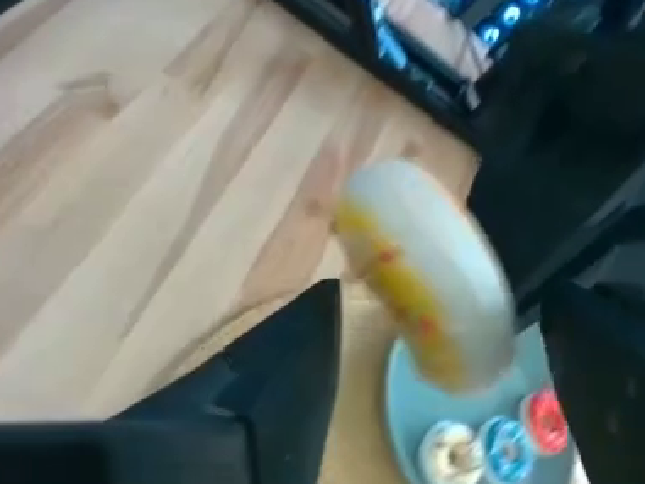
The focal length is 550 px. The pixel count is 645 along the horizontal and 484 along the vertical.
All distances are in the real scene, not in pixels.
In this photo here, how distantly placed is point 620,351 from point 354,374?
1.102ft

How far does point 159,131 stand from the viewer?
41.4cm

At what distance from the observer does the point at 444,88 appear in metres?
0.560

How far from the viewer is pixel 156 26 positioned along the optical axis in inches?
17.77

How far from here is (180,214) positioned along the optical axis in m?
0.394

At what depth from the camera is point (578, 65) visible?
0.417 ft

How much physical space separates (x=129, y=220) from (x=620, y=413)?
346 millimetres

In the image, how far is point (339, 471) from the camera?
1.197ft

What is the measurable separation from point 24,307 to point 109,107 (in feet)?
0.493

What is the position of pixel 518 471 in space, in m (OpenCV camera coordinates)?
(0.147, 0.172, 0.401)

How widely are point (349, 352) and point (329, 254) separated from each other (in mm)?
78

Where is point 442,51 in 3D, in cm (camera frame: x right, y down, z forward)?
(13.7, -21.8, 60.8)

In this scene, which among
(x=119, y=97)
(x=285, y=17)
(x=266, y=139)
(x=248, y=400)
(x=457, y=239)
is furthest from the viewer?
(x=285, y=17)

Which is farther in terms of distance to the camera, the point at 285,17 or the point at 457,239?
the point at 285,17

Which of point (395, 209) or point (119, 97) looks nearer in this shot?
point (395, 209)

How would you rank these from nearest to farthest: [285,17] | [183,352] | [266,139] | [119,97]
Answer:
[183,352]
[119,97]
[266,139]
[285,17]

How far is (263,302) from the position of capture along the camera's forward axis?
0.393 metres

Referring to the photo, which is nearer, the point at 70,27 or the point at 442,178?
the point at 70,27

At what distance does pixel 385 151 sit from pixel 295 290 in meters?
0.176

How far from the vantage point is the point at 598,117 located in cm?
12.4

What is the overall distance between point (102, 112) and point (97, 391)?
0.189 metres

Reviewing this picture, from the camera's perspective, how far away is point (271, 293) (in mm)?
398

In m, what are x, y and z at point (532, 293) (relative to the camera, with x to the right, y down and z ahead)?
(0.046, 0.011, 0.116)
